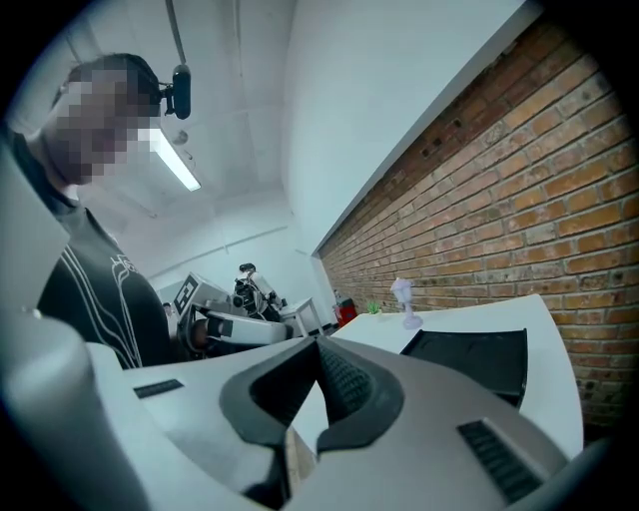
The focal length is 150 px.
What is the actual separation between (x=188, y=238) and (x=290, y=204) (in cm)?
201.5

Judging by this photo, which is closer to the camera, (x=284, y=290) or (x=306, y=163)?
(x=306, y=163)

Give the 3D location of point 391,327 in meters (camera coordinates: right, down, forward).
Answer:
(0.284, 0.276, 0.525)

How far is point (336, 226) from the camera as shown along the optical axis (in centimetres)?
140.2

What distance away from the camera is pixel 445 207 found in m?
0.510

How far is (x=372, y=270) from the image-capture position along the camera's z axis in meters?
1.222

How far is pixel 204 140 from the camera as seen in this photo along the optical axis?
4.382ft

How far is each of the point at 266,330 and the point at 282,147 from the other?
2536 mm

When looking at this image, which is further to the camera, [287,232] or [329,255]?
[287,232]

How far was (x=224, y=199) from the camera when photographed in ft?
8.132

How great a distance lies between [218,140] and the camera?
143.9cm

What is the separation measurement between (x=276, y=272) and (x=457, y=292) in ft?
7.925

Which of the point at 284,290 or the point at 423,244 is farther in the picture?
the point at 284,290

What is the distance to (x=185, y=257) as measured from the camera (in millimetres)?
2155

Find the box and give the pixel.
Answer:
[480,358]

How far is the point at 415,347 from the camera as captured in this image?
26.8 cm

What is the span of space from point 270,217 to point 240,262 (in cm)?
98.4

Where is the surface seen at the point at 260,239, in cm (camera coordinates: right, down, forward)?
(-105.3, -32.9, 254.3)
